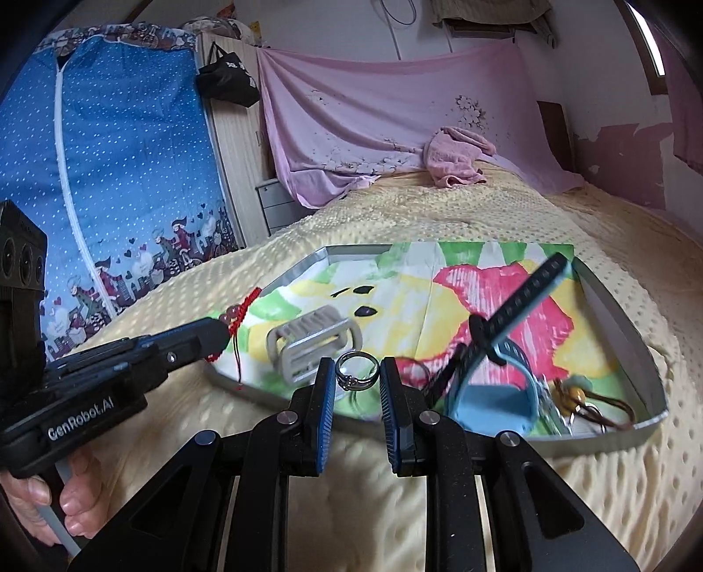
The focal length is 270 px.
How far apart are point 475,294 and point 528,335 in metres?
0.082

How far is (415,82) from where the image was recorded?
118.8 cm

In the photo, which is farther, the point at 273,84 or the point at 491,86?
the point at 273,84

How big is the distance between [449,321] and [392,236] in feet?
0.910

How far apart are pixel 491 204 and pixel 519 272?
0.431 meters

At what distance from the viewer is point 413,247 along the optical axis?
329mm

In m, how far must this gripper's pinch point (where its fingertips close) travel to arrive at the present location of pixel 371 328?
0.115

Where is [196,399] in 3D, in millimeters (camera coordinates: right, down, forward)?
(-130, 85, 185)

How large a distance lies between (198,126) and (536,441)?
1.383 metres

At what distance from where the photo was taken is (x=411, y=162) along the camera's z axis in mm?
1148

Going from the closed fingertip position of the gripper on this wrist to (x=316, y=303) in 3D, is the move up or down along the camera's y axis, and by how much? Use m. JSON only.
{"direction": "up", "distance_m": 0.029}

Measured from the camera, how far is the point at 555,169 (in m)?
1.033

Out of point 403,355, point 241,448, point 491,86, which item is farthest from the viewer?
point 491,86

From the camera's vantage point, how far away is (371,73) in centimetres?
121.8

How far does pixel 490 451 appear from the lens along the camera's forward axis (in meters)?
0.063

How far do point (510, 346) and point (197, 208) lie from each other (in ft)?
3.746

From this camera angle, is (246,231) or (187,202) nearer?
(187,202)

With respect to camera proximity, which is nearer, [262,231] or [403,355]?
[403,355]

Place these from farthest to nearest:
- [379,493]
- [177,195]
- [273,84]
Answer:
[273,84] → [177,195] → [379,493]

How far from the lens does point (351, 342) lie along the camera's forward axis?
20.5 cm

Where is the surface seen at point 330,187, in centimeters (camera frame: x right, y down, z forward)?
(-11.2, -53.2, 123.6)

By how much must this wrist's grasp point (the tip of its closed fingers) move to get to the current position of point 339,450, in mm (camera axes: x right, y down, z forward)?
(-9, 52, 10)

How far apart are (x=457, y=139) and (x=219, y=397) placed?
1.362 metres

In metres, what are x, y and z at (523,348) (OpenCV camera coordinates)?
(0.136, 0.041, 0.182)

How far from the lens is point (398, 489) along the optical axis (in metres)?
0.112

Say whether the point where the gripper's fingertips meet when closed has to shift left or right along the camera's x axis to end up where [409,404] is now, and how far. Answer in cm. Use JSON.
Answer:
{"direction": "right", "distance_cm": 1.8}

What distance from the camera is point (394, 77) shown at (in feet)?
3.940
